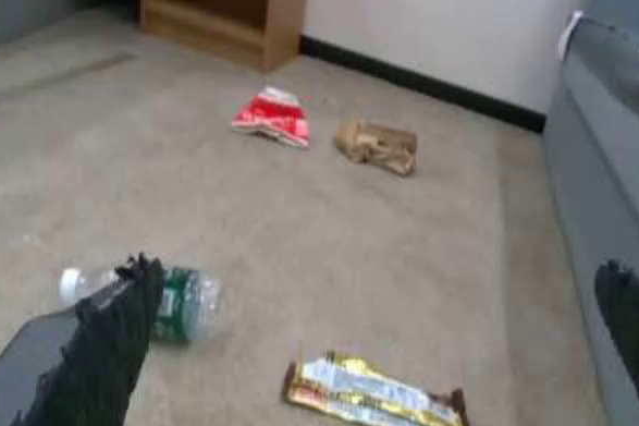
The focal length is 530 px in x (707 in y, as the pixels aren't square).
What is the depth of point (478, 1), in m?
1.613
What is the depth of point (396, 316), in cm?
74.3
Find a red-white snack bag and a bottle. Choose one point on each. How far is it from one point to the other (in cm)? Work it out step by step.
Red-white snack bag: pixel (277, 117), depth ≈ 116.1 cm
Bottle: pixel (185, 318), depth ≈ 57.3 cm
Offset in the image plane ≈ 30.1 cm
Depth offset = 116.1 - 57.3 = 58.8 cm
Total distance = √(offset in the image plane² + depth offset²) = √(30.1² + 58.8²) = 66.1 cm
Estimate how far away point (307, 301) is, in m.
0.722
